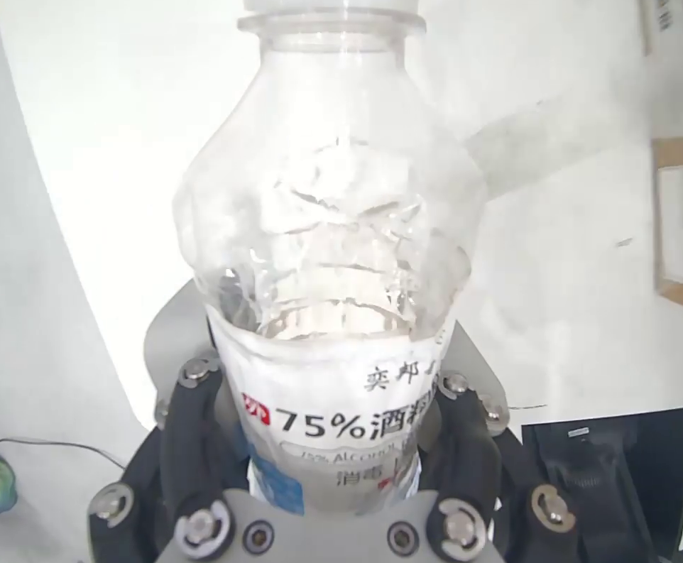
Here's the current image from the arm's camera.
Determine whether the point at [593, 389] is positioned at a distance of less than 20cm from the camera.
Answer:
Nope.
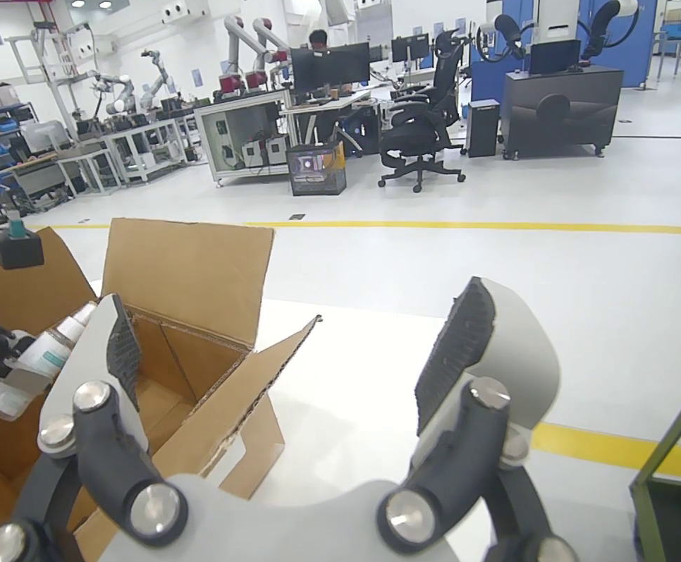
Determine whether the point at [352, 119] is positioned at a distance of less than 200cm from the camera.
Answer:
Nope.
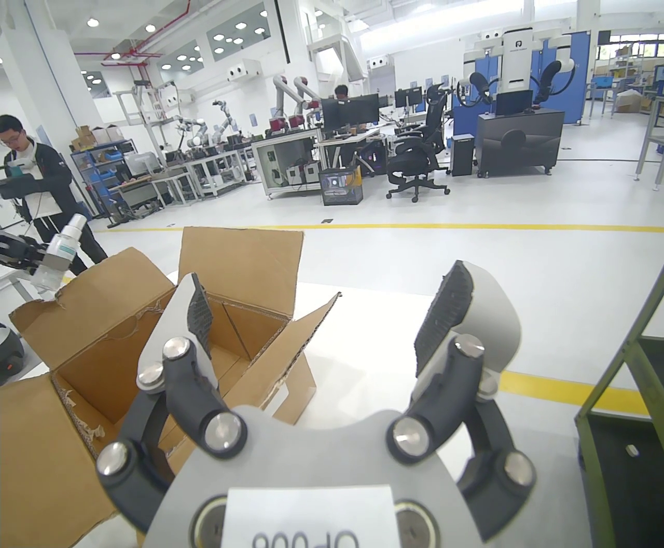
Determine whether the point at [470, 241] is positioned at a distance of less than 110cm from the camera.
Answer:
Nope.
